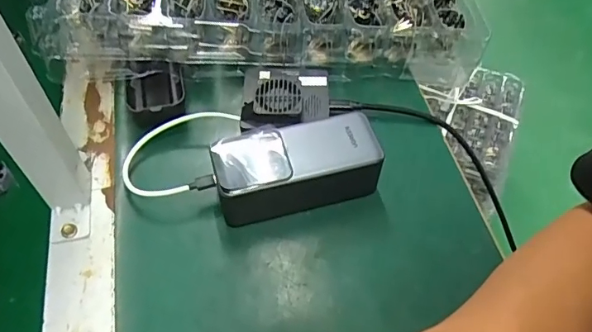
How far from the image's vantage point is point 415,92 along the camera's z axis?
49.3 cm

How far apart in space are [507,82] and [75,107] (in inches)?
36.31

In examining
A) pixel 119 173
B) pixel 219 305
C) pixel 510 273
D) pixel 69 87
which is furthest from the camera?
pixel 69 87

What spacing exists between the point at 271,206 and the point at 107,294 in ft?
0.45

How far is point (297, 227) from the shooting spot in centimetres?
39.3

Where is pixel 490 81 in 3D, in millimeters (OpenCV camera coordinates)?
(426, -185, 1069)

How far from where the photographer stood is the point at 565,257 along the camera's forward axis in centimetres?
31.8

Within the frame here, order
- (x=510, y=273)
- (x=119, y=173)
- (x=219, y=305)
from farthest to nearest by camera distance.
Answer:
(x=119, y=173) → (x=219, y=305) → (x=510, y=273)

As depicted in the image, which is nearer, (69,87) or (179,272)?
(179,272)

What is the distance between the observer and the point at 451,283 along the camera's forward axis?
0.37m

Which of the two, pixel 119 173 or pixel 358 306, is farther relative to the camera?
pixel 119 173

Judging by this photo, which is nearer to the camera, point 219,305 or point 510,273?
point 510,273

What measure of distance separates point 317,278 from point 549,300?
156 mm

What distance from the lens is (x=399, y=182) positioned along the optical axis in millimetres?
412

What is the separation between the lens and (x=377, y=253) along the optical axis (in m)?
0.39

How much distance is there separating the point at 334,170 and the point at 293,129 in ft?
0.15

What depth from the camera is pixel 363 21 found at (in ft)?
1.56

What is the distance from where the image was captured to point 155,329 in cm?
34.2

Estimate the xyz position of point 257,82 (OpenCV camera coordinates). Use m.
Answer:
(-0.035, -0.076, 0.440)

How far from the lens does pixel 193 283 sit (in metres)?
0.36

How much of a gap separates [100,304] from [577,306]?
312 millimetres

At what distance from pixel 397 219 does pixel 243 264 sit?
13.1 centimetres

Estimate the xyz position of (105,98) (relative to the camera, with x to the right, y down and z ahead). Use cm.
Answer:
(-18.1, -6.4, 46.3)
